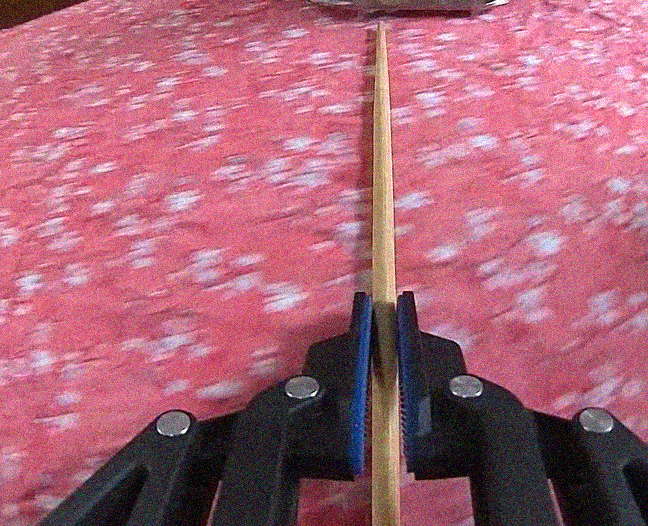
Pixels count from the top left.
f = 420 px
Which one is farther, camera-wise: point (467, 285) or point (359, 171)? point (359, 171)
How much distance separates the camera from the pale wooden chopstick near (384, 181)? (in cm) 14.7 centimeters
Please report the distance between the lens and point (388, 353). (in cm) 11.4 centimeters
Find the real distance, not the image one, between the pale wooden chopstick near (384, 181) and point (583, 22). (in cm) 21.9 centimeters
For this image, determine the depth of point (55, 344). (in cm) 12.9 centimeters
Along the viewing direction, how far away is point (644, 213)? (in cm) 13.5 centimeters
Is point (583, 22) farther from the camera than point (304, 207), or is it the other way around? point (583, 22)
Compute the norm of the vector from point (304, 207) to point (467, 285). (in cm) 6.3 centimeters
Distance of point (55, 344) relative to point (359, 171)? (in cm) 13.4 centimeters
